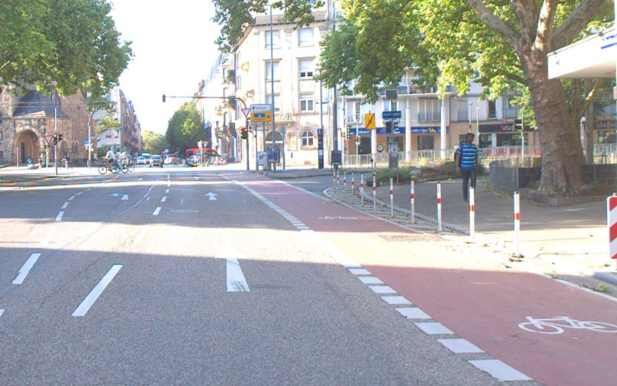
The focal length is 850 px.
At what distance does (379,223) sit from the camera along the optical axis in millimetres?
18382

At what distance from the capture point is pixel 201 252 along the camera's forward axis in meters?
12.7

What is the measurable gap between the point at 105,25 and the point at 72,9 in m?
12.8

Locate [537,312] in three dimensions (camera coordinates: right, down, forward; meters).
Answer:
(2.19, 1.08, 8.45)

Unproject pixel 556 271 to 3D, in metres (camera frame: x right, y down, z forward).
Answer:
(3.17, 0.95, 11.30)

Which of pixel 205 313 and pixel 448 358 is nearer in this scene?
pixel 448 358

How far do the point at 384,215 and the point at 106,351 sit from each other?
14.8m

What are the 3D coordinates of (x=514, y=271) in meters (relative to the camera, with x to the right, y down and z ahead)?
(2.60, 0.95, 11.12)

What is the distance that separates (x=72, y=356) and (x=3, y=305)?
90.2 inches

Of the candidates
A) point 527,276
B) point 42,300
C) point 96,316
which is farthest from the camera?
point 527,276

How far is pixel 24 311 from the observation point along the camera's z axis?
788 cm

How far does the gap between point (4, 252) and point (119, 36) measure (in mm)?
54437

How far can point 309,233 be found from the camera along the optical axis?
16026 mm

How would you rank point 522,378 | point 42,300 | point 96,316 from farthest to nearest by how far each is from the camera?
point 42,300 > point 96,316 > point 522,378

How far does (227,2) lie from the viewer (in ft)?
87.0

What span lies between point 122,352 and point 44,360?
1.96 ft

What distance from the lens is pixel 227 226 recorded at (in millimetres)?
17154

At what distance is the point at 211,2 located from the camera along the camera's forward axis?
27615mm

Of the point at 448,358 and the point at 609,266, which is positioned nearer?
the point at 448,358

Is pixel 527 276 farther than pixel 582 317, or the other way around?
pixel 527 276

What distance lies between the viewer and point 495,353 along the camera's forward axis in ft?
22.2

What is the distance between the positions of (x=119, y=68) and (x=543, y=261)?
55559mm

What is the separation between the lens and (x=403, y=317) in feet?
26.5
